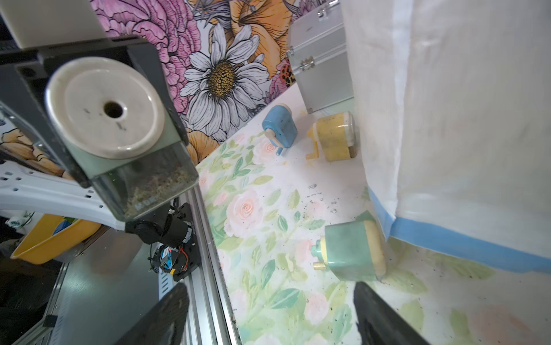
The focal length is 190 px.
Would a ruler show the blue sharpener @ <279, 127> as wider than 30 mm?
yep
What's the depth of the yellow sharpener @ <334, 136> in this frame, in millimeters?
364 mm
